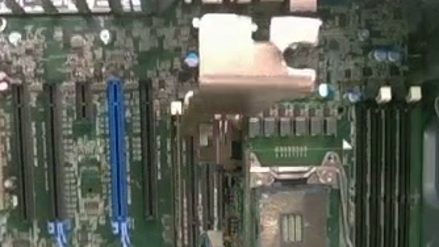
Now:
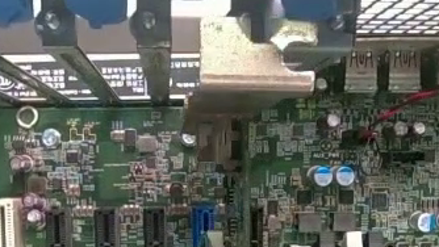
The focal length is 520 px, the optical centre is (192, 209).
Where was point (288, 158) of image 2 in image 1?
[171, 50]
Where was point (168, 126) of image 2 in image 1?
[92, 30]
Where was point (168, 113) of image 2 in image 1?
[92, 22]
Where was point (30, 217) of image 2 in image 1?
[1, 87]
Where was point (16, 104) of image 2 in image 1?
out of view
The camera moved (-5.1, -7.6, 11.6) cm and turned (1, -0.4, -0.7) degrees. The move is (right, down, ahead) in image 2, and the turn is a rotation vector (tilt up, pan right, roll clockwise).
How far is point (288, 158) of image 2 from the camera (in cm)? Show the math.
In image 1: (171, 50)
Lens distortion: small
Without the rotation = (171, 50) rotated by (-1, 0.4, 0.7) degrees = (177, 60)
Shift in x = 177 - 288 = -111 px
Pixels from centre = 177 - 192 = -15 px
Depth = (focal length * move right - pixels from centre * move ahead) / shift = (520 * (-5.1) - (-15) * 11.6) / (-111) = (-2652 - (-174)) / (-111) = -2478 / (-111) = 22.3 cm
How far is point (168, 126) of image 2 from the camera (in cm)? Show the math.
In image 1: (92, 30)
Lens distortion: small
Without the rotation = (92, 30) rotated by (-1, 0.4, 0.7) degrees = (98, 39)
Shift in y = 39 - 126 = -87 px
Pixels from centre = 39 - 209 = -170 px
Depth = (focal length * move down - pixels from centre * move ahead) / shift = (520 * (-7.6) - (-170) * 11.6) / (-87) = (-3952 - (-1972)) / (-87) = -1980 / (-87) = 22.8 cm
